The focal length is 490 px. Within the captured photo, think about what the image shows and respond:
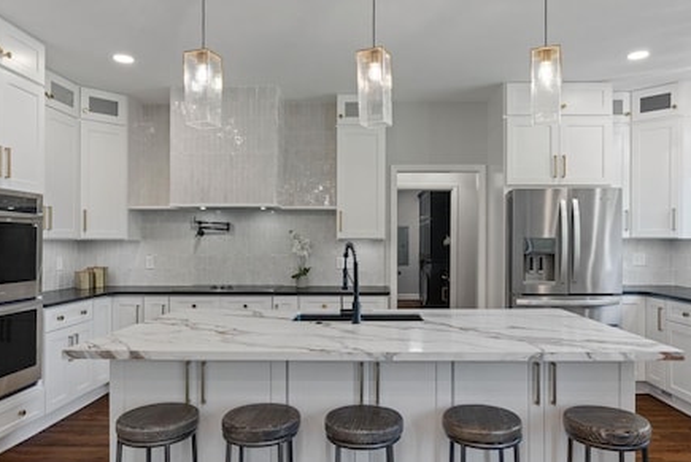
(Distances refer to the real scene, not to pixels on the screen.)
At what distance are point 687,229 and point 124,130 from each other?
5.04 m

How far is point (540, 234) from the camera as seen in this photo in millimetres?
3951

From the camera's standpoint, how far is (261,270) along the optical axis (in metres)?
4.88

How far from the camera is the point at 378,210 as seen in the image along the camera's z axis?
14.9 feet

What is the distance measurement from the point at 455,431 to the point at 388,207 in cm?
319

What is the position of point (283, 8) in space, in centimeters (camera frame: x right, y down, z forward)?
(-36, -131, 304)

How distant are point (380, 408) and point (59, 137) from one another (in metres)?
3.64

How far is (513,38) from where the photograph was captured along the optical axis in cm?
335

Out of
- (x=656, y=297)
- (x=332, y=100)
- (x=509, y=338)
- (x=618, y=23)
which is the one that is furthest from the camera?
(x=332, y=100)

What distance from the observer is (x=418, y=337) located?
2115 mm

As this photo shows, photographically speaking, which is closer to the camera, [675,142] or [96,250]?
[675,142]

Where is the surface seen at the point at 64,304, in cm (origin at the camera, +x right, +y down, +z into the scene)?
(-206, 55, 373)

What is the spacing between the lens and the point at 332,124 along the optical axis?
191 inches

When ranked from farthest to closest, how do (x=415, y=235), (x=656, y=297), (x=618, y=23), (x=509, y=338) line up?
(x=415, y=235) > (x=656, y=297) > (x=618, y=23) > (x=509, y=338)

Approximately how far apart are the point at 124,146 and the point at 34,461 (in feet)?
9.02

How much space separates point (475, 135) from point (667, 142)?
1.64m

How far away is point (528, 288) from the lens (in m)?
3.93

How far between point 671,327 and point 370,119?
10.3ft

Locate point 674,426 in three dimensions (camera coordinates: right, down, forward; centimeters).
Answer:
(239, 142, 336)

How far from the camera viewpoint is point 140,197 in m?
4.84

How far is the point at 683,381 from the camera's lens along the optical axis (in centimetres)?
356

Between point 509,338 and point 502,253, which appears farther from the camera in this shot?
point 502,253
